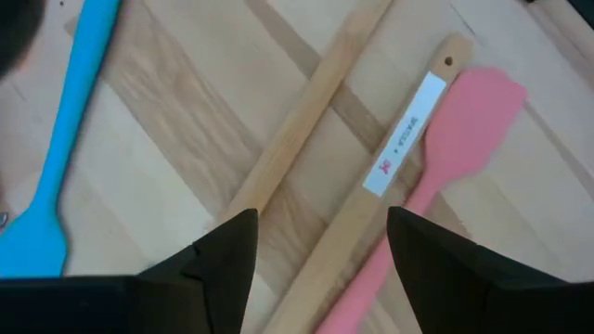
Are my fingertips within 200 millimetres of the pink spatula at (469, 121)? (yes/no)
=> Yes
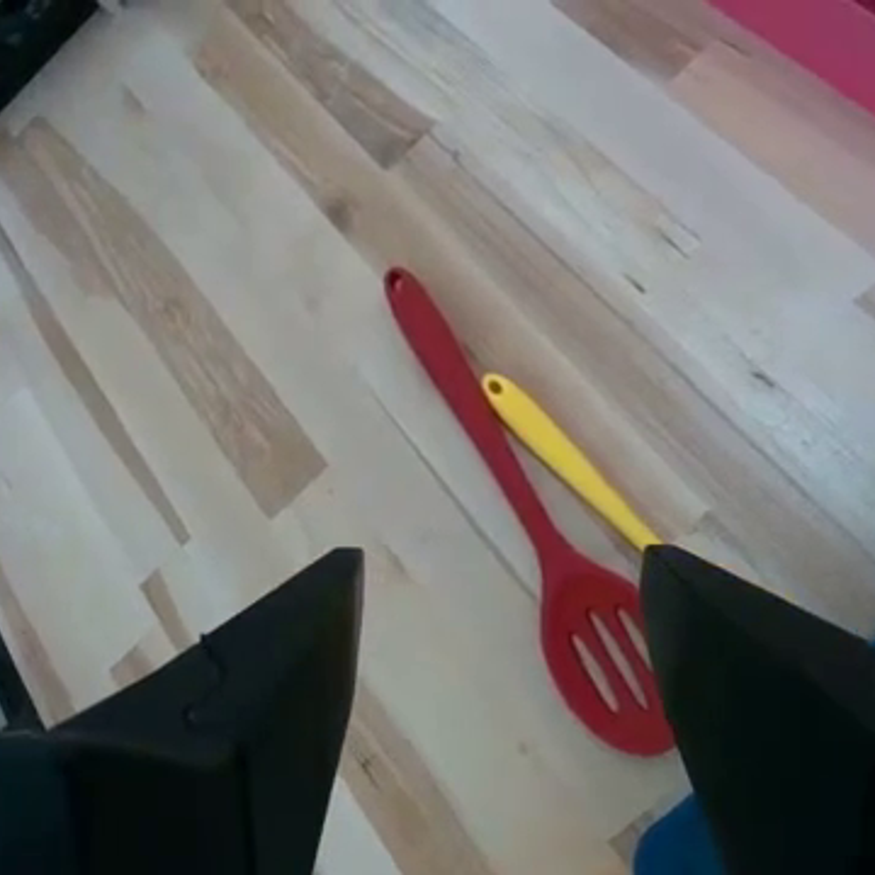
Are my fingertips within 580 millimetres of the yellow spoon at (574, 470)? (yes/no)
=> Yes
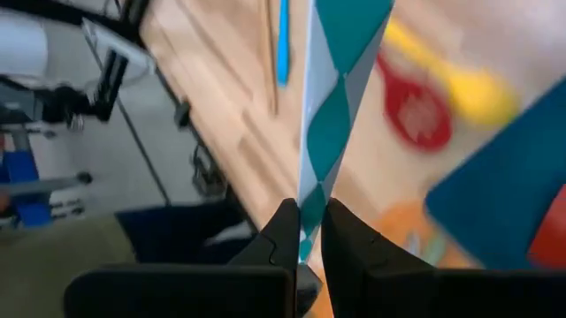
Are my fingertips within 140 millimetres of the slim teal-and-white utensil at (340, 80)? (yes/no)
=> Yes
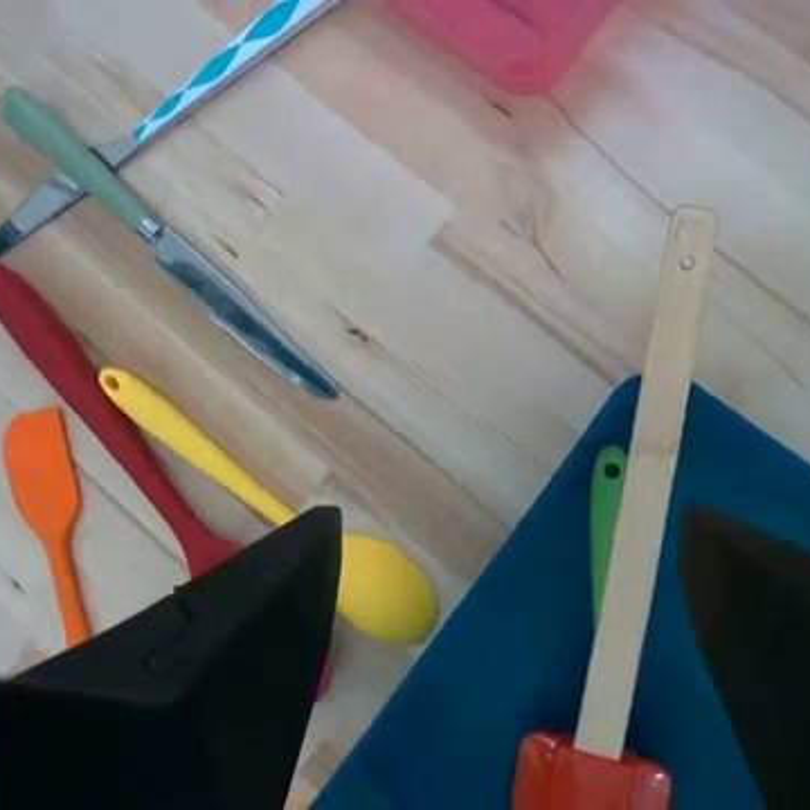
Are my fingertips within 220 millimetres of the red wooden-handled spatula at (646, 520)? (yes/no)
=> Yes
